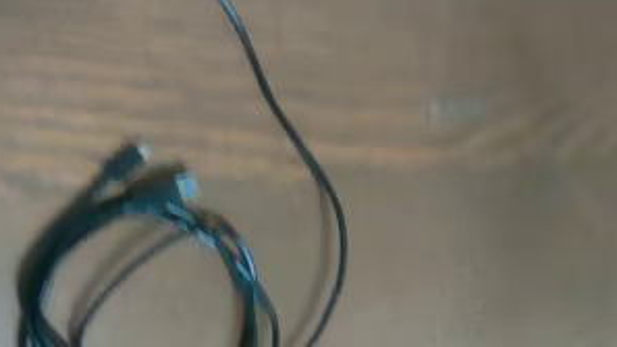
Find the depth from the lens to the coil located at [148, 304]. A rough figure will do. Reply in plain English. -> Looks like 37 centimeters.
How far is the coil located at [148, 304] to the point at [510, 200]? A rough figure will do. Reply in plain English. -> 33 centimeters or so.
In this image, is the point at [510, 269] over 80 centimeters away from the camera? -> no
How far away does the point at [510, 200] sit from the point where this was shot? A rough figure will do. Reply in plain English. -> Maybe 57 centimeters.
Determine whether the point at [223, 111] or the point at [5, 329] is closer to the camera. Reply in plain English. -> The point at [5, 329], I think.
